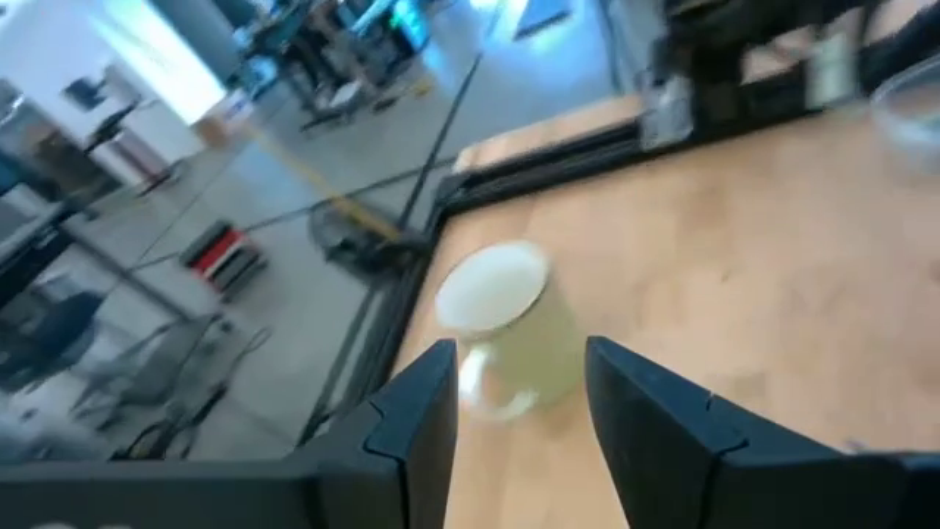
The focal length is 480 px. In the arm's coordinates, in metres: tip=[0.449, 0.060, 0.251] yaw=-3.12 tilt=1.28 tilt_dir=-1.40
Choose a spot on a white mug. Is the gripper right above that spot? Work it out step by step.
White mug: at (501, 307)
Spot straight below the gripper: below the image
Offset right in the image ≈ -0.055 m
Offset up in the image ≈ 0.164 m
Image right, in the arm's axes = (cos(yaw), sin(yaw)) = (cos(-3.12), sin(-3.12)) = (-1.000, -0.022)
Image up, in the arm's axes = (-sin(yaw), cos(yaw)) = (0.022, -1.000)
Move = offset right * image right + offset up * image up = -0.055 * (-1.000, -0.022) + 0.164 * (0.022, -1.000) = (0.059, -0.163) m
Goal = tip + move = (0.449, 0.060) + (0.059, -0.163) = (0.508, -0.103) m
Distance to move = sqrt(0.059^2 + (-0.163)^2) = 0.173 m
Lined up (within 0.02 m)? 0.173 >= 0.02, so no
